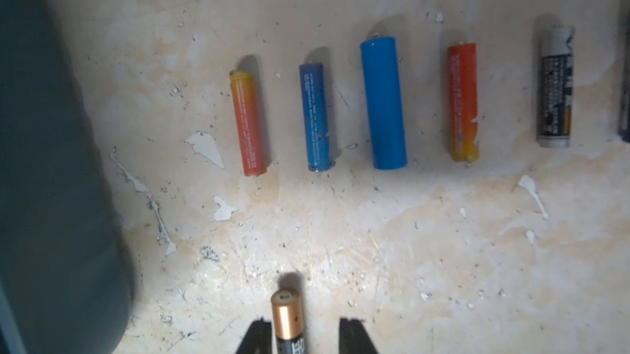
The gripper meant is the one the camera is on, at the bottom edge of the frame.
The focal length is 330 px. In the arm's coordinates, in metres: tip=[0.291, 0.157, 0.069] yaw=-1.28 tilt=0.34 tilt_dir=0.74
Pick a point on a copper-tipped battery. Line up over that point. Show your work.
Copper-tipped battery: at (286, 300)
Spot straight below the gripper: (311, 249)
Gap right in the image ≈ -0.011 m
Gap up in the image ≈ -0.020 m
Image right, in the arm's axes = (cos(yaw), sin(yaw)) = (cos(-1.28), sin(-1.28)) = (0.287, -0.958)
Image up, in the arm's axes = (-sin(yaw), cos(yaw)) = (0.958, 0.287)
Move = gap right * image right + gap up * image up = -0.011 * (0.287, -0.958) + (-0.020) * (0.958, 0.287) = (-0.022, 0.005) m
Goal = tip + move = (0.291, 0.157) + (-0.022, 0.005) = (0.269, 0.162) m
Length of the move = sqrt((-0.022)^2 + 0.005^2) = 0.023 m
Lined up before the move (within 0.02 m)? 0.023 >= 0.02, so no
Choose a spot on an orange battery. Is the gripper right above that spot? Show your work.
Orange battery: at (240, 80)
Spot straight below the gripper: (311, 249)
Gap right in the image ≈ -0.030 m
Gap up in the image ≈ 0.073 m
Image right, in the arm's axes = (cos(yaw), sin(yaw)) = (cos(-1.28), sin(-1.28)) = (0.287, -0.958)
Image up, in the arm's axes = (-sin(yaw), cos(yaw)) = (0.958, 0.287)
Move = gap right * image right + gap up * image up = -0.030 * (0.287, -0.958) + 0.073 * (0.958, 0.287) = (0.061, 0.050) m
Goal = tip + move = (0.291, 0.157) + (0.061, 0.050) = (0.352, 0.207) m
Length of the move = sqrt(0.061^2 + 0.050^2) = 0.079 m
Lined up (within 0.02 m)? 0.079 >= 0.02, so no
